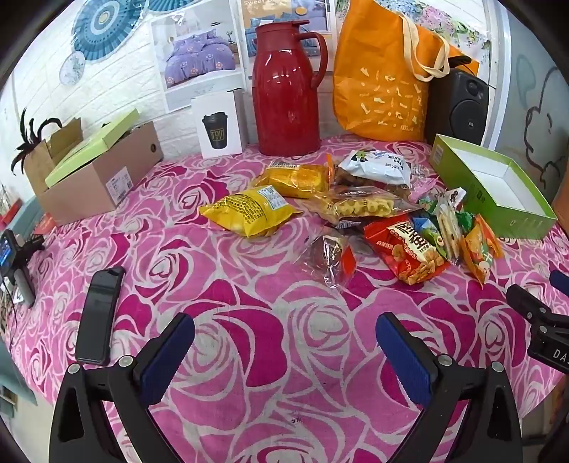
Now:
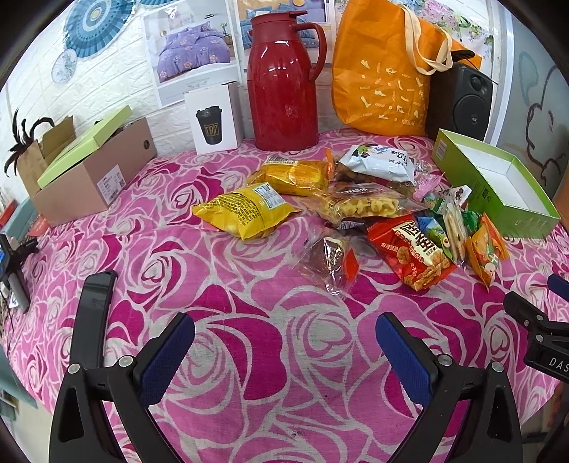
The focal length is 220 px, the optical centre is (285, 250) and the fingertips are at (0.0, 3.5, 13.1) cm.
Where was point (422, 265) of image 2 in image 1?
[415, 261]
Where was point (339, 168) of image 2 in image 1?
[339, 173]
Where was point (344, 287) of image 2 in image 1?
[341, 281]
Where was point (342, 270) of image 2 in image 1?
[340, 266]
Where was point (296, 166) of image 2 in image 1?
[298, 170]
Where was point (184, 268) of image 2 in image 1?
[191, 264]
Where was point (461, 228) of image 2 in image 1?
[454, 228]
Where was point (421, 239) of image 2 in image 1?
[415, 237]
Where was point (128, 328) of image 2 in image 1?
[136, 320]
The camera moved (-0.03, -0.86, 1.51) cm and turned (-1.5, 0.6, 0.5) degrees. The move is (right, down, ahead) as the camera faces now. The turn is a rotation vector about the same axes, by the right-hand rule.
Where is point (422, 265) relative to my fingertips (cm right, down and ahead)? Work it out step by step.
Same point in image 1: (415, 261)
Lens distortion: large, but it has little effect on this depth
With the camera's turn undone = (415, 261) rotated by (1.5, -0.6, -0.5) degrees = (412, 254)
Parallax in y = 254 - 265 = -11 px
Pixels from centre = 254 - 250 = 4 px
Depth = (focal length · move down - pixels from centre · move ahead) / parallax = (220 · (-0.86) - 4 · 1.51) / (-11) = (-189.2 - 6.04) / (-11) = -195.24 / (-11) = 17.7 cm
Right of the camera ≈ 12.8 cm
Down from the camera ≈ 1.4 cm
Offset = (right, down, depth) - fingertips = (12.8, 1.4, 17.7) - (0.0, 3.5, 13.1) = (12.8, -2.1, 4.6) cm
Between the fingers? no
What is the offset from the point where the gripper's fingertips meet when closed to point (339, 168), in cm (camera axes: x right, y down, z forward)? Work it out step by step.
Same point in image 1: (339, 173)
Lens distortion: small
With the camera's turn undone = (339, 173) rotated by (1.5, -0.6, -0.5) degrees = (336, 166)
Parallax in x = 336 - 339 = -3 px, too small to triangulate
Depth by eye ≈ 28.8 cm
Right of the camera ≈ 7.6 cm
Down from the camera ≈ -11.4 cm
Offset = (right, down, depth) - fingertips = (7.6, -11.4, 28.8) - (0.0, 3.5, 13.1) = (7.6, -14.9, 15.7) cm
Between the fingers? no
